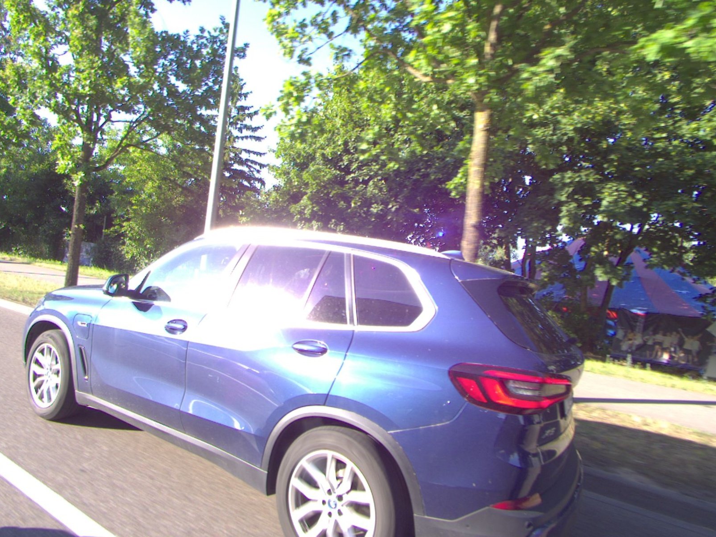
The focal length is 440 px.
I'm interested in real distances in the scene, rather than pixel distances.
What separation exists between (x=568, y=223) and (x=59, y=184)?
1248 inches

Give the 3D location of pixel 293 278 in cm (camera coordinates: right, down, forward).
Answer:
(-39, 6, 269)

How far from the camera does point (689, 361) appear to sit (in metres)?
15.1

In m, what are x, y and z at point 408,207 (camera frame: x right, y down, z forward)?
(1.52, -1.78, 13.51)

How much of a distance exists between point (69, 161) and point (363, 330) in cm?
1151

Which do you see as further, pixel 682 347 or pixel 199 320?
pixel 682 347

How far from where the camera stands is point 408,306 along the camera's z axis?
2.37m

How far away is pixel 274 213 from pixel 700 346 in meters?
17.3

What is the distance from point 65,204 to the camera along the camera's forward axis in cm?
2945

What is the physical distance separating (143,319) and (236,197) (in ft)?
77.3

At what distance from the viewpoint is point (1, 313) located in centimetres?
854

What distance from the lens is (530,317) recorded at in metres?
2.07

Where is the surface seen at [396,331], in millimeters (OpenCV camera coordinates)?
(200, 316, 2304)

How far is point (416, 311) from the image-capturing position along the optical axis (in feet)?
7.38

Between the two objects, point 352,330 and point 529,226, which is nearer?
point 352,330

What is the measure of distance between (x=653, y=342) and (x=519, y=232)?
7468 millimetres

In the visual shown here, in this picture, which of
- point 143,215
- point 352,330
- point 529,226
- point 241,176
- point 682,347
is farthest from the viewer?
point 241,176

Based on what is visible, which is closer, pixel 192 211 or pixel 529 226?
pixel 529 226

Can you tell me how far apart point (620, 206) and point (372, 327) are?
10.7 meters

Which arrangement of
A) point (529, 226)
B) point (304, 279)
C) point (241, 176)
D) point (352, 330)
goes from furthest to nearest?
point (241, 176) > point (529, 226) > point (304, 279) > point (352, 330)

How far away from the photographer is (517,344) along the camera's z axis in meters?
2.02

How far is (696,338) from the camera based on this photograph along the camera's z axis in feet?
49.3

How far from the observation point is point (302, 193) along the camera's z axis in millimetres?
18037
